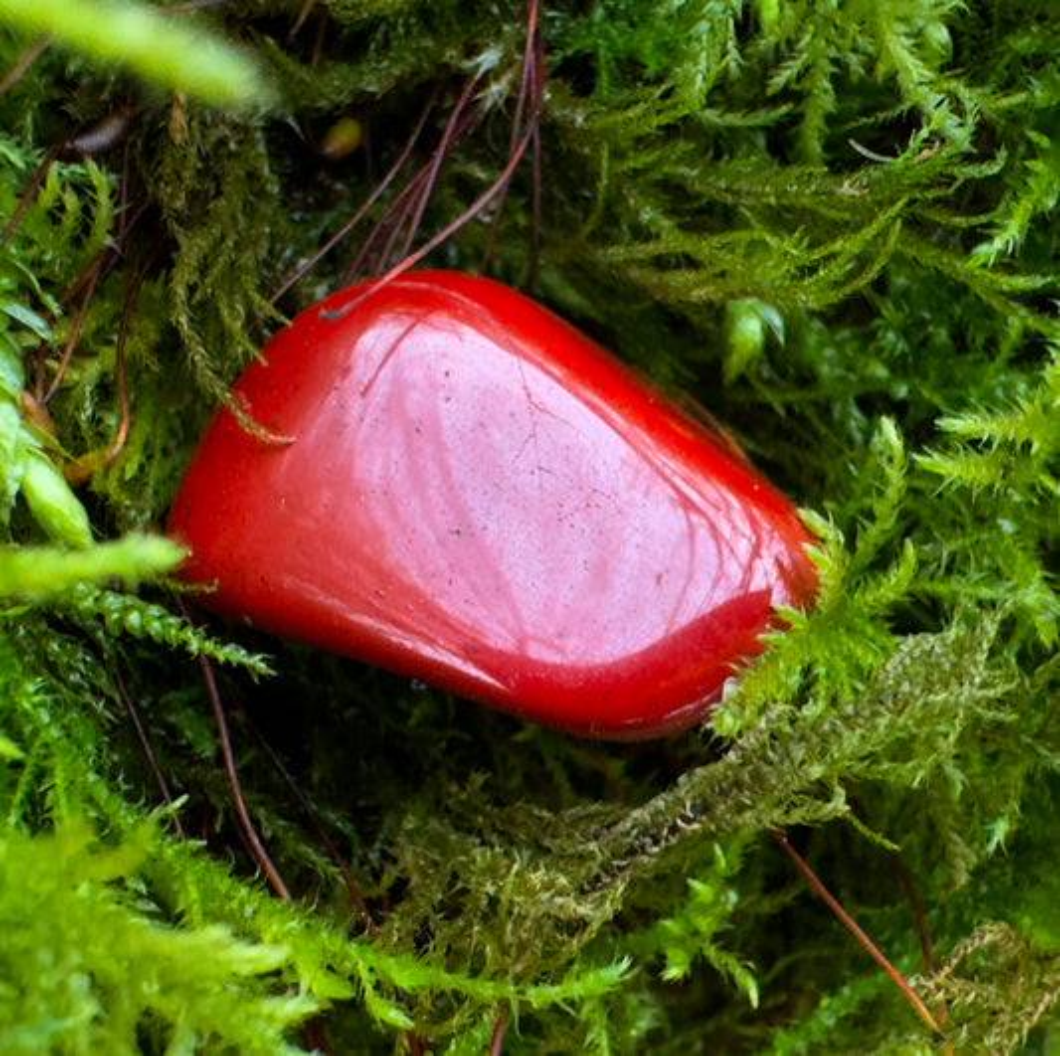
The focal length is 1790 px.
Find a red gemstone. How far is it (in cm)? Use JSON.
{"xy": [492, 512], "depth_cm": 6.7}
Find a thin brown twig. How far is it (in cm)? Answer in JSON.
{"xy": [233, 774], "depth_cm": 7.2}
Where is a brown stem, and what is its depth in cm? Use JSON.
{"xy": [864, 939], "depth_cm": 7.2}
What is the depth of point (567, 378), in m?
0.068
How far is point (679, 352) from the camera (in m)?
0.079
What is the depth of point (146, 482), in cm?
7.3
